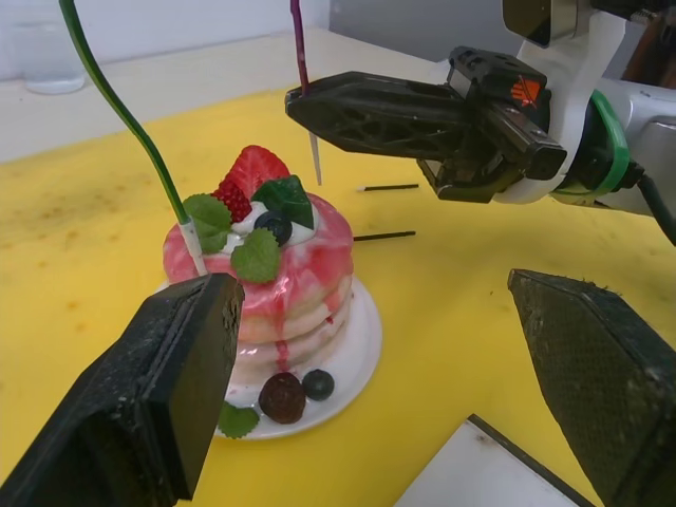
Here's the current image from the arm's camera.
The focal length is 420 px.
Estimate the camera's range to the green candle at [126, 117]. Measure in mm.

113 millimeters from the camera.

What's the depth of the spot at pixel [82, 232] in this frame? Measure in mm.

278 millimeters.

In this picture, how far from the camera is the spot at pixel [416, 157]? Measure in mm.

Depth: 182 millimeters.

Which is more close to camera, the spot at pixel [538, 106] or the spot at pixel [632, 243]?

That would be the spot at pixel [538, 106].

